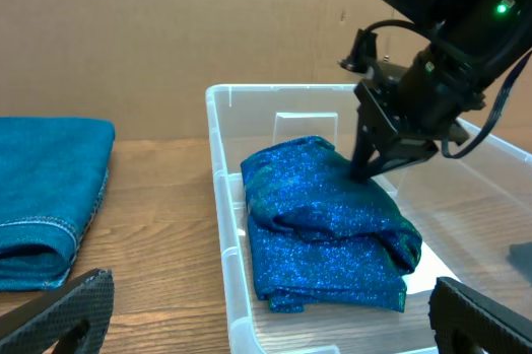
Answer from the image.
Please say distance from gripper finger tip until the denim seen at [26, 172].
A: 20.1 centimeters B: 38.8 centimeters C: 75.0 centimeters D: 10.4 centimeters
B
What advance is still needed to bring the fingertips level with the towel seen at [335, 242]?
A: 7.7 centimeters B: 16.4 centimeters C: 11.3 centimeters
B
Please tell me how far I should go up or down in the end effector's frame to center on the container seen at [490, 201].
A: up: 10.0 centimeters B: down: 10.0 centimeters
B
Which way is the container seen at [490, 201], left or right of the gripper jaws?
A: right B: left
A
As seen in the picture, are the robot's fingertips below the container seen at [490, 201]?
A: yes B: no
A
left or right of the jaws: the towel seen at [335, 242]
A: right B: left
A
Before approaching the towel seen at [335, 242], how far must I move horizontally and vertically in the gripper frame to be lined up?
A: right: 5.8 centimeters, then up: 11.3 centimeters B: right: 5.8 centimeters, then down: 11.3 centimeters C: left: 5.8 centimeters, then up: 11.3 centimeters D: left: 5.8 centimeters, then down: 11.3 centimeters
B
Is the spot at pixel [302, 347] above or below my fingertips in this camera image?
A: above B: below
B
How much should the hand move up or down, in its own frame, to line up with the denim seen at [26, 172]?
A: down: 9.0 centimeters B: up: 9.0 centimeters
A
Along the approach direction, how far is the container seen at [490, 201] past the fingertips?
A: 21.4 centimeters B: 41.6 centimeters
A
